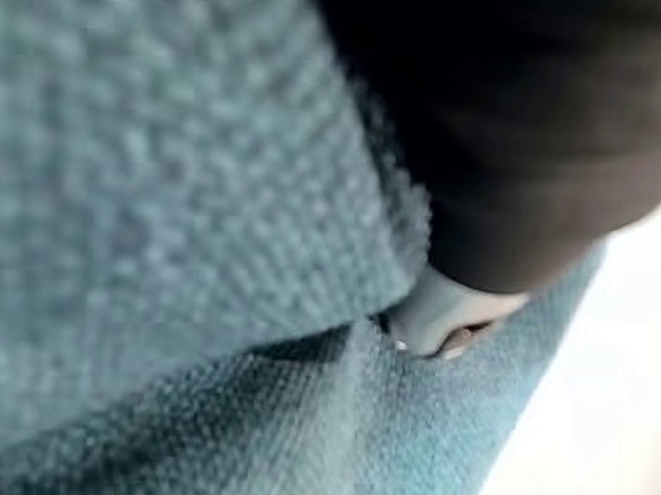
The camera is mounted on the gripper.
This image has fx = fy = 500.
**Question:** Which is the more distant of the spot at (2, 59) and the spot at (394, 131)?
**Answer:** The spot at (394, 131).

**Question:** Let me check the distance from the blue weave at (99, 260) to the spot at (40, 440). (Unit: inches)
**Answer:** I'd say 1.2 inches.

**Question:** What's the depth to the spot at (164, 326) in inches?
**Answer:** Approximately 2.6 inches.

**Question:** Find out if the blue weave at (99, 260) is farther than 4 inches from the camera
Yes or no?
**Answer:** no

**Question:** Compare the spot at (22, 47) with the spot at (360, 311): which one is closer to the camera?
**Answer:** The closer one is the spot at (22, 47).

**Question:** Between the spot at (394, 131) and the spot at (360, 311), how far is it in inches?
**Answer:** 1.1 inches

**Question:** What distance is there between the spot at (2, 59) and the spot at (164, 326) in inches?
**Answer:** About 1.4 inches, straight-line.

